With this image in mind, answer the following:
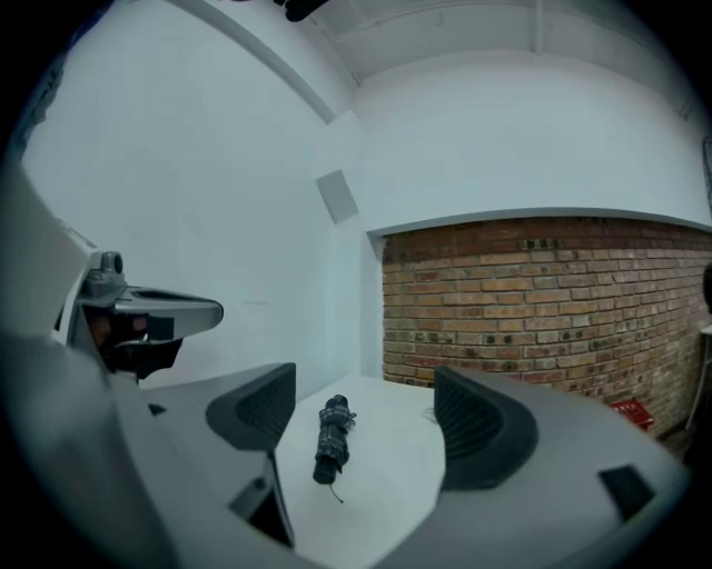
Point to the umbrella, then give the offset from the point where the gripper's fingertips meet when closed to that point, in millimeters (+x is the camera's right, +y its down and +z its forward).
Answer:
(332, 438), offset (-52, 241, 141)

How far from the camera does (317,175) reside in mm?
700

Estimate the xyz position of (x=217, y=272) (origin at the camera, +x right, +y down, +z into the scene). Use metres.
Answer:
(-0.386, -0.029, 0.362)

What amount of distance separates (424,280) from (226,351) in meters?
0.819

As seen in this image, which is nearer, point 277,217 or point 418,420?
point 418,420

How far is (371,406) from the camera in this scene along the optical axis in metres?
0.437

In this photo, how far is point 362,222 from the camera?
0.780m

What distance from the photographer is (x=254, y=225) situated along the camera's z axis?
0.460m

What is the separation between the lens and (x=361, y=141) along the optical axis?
32.01 inches

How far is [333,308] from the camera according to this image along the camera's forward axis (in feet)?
2.523

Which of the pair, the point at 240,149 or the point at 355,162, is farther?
the point at 355,162

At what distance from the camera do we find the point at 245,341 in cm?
41.3

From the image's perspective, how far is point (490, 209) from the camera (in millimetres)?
540

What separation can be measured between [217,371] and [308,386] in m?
0.368

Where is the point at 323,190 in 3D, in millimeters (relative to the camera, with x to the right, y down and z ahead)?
(-190, -447, 729)

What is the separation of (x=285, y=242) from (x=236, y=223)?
0.187m

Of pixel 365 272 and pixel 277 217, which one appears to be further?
pixel 365 272

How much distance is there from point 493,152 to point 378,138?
649mm
